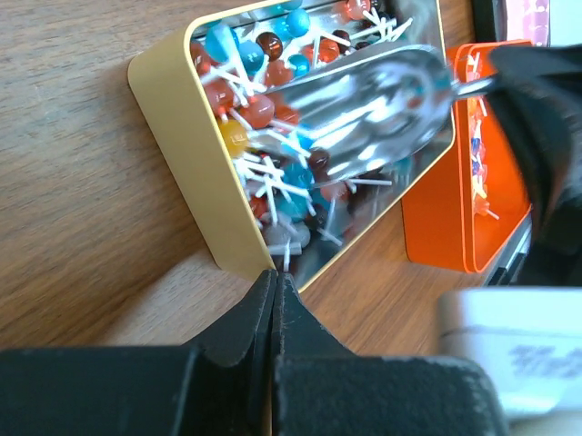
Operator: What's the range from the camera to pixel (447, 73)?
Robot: 6.5 inches
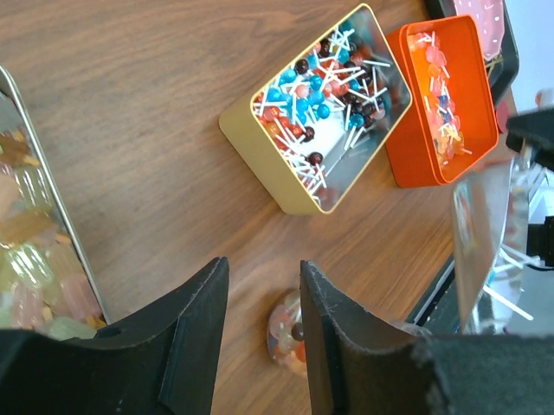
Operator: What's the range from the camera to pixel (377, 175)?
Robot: 16.0 inches
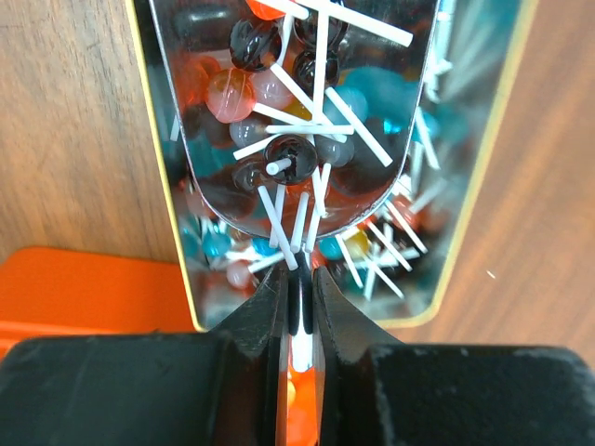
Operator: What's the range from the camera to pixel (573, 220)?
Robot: 8.7 inches
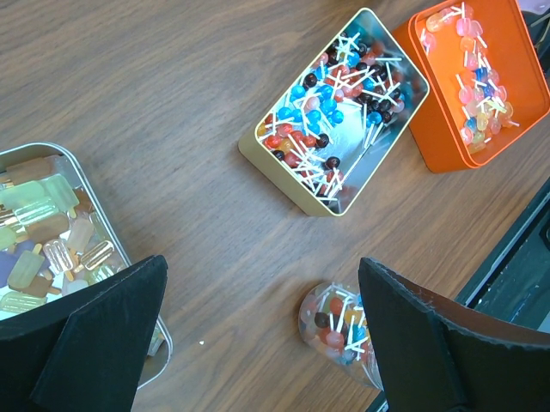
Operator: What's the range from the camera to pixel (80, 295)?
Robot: 3.8 inches
